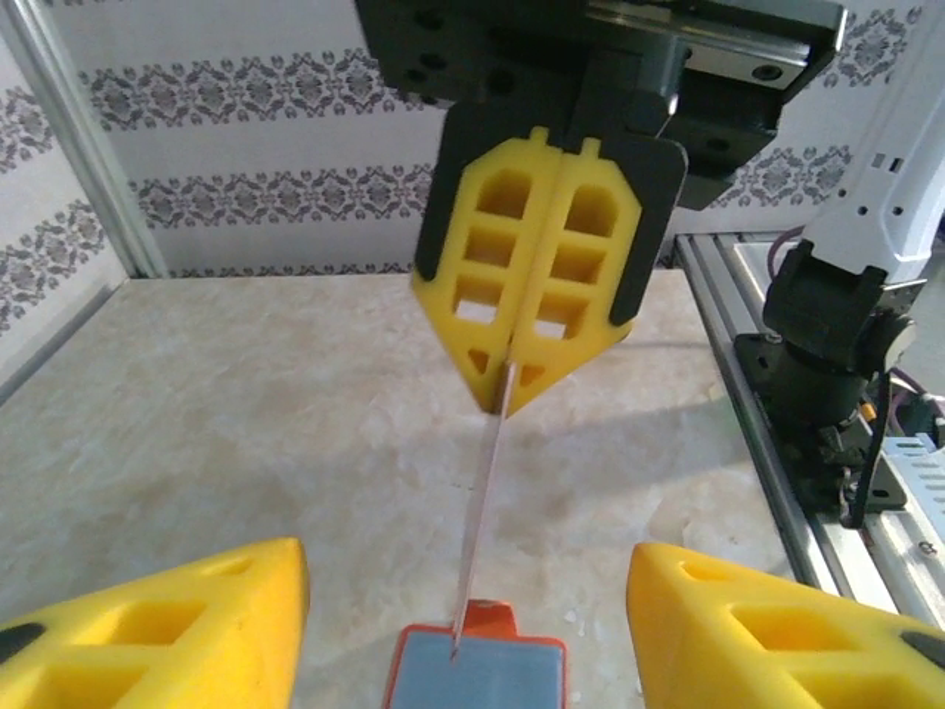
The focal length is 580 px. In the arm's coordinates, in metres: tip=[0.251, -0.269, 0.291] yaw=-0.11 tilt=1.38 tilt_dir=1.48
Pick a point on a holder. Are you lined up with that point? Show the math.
Holder: at (480, 678)
Where the gripper would land if lowered straight down: below the image
Gap right in the image ≈ -0.015 m
Gap up in the image ≈ 0.101 m
Image right, in the arm's axes = (cos(yaw), sin(yaw)) = (cos(-0.11), sin(-0.11)) = (0.994, -0.110)
Image up, in the arm's axes = (-sin(yaw), cos(yaw)) = (0.110, 0.994)
Move = gap right × image right + gap up × image up = -0.015 × (0.994, -0.110) + 0.101 × (0.110, 0.994) = (-0.004, 0.102) m
Goal = tip + move = (0.251, -0.269) + (-0.004, 0.102) = (0.247, -0.167) m
Distance to move = √((-0.004)² + 0.102²) = 0.102 m
Lined up (within 0.02 m)? 0.102 ≥ 0.02, so no
